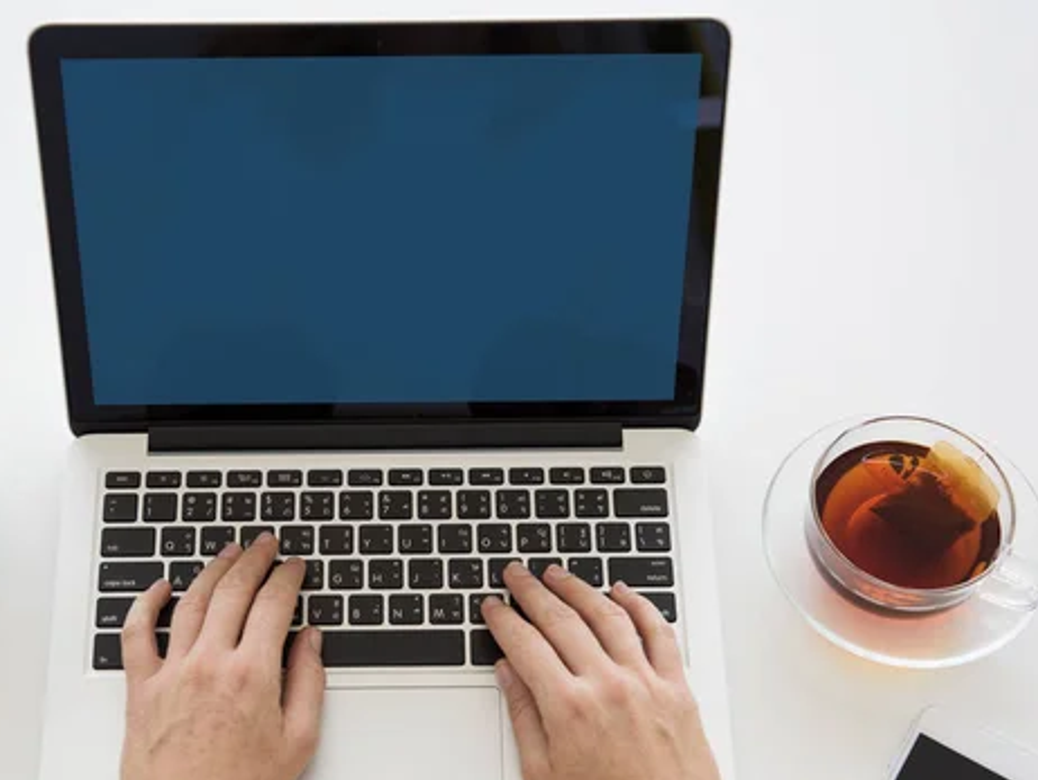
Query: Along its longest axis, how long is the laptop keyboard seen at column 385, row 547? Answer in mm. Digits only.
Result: 265
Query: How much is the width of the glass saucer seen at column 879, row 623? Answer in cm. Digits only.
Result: 13.1
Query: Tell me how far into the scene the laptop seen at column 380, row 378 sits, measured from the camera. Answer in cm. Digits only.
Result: 111.0
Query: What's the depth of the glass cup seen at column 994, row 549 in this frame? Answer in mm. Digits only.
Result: 1081
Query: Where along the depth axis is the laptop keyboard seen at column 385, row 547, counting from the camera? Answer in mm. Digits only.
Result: 1096
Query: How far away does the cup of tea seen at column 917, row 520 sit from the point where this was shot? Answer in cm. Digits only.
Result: 109.8
